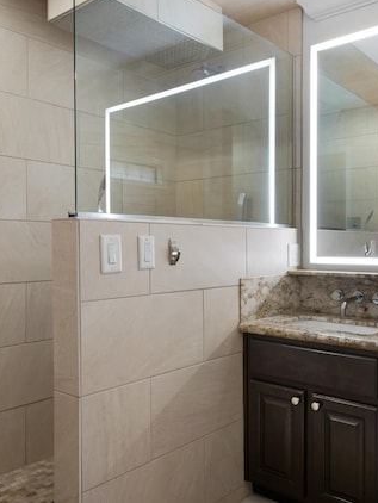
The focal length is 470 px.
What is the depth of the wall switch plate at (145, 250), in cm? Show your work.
Endpoints: (146, 235), (146, 269)
Physical size ~ 13.0 cm
Size in pixels = 269 - 235 = 34 px
Depth = focal length * physical size / size in pixels = 470 * 13.0 / 34 = 179.7 cm
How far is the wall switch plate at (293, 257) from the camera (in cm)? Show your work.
Endpoints: (294, 243), (293, 269)
Physical size ~ 14.1 cm
Size in pixels = sqrt((294 - 293)**2 + (269 - 243)**2) = 26 px
Depth = focal length * physical size / size in pixels = 470 * 14.1 / 26 = 254.9 cm
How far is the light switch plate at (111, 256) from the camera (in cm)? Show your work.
Endpoints: (110, 234), (111, 273)
Physical size ~ 13.7 cm
Size in pixels = sqrt((111 - 110)**2 + (273 - 234)**2) = 39 px
Depth = focal length * physical size / size in pixels = 470 * 13.7 / 39 = 165.1 cm
